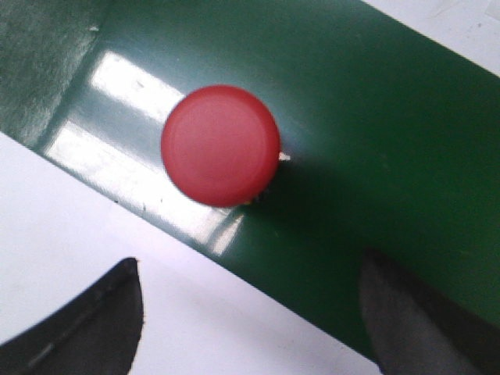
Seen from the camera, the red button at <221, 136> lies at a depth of 10 centimetres.
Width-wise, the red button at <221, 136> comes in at 3 centimetres.
